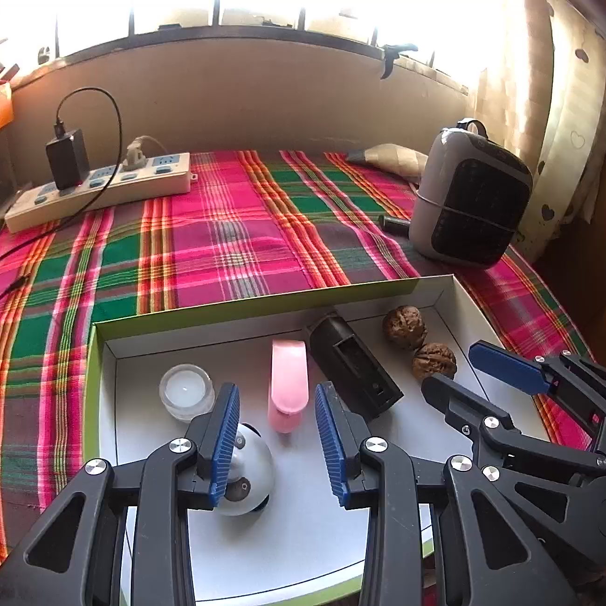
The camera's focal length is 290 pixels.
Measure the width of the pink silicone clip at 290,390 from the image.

about 1.8 centimetres

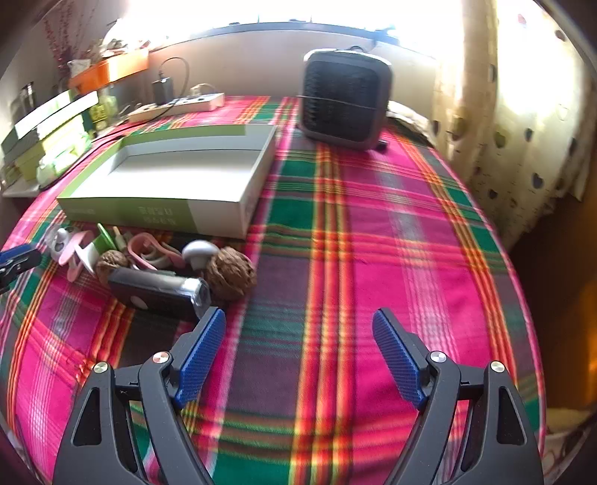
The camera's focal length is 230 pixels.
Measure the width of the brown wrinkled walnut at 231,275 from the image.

about 3.1 centimetres

